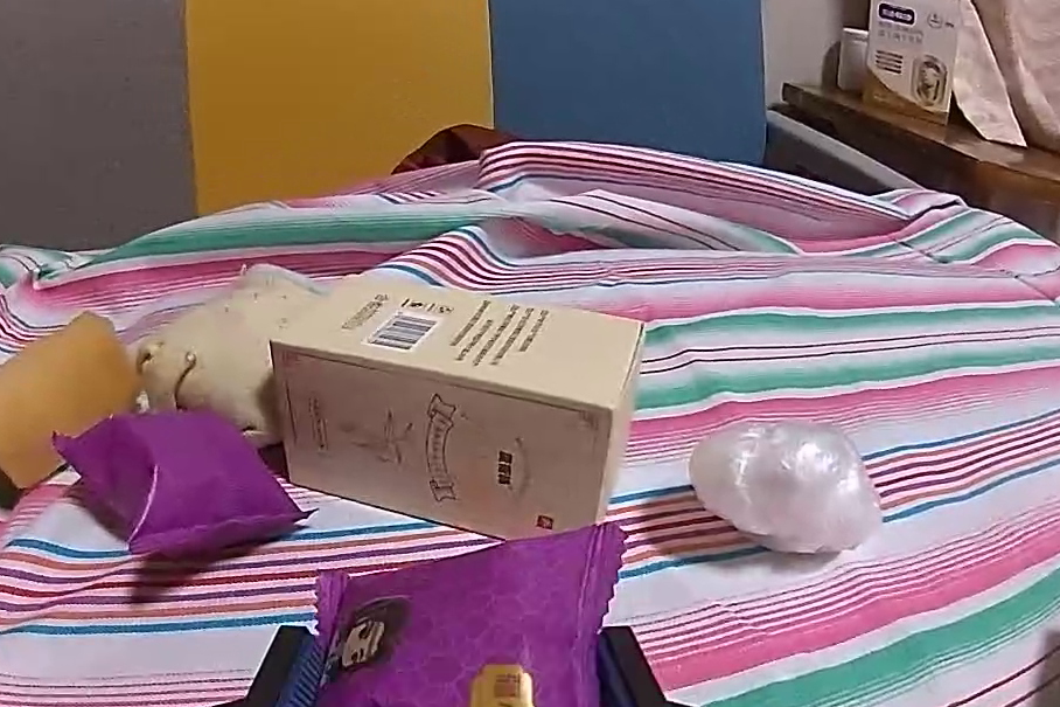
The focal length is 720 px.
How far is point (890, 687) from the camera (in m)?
0.15
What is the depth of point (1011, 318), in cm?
32.7
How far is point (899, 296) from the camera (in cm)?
34.2
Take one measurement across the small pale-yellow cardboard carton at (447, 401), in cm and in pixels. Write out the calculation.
True size: about 6.9 cm
Endpoints: (426, 517), (468, 291)
Apparent size = sqrt((468 - 426)^2 + (517 - 291)^2) = 230 px
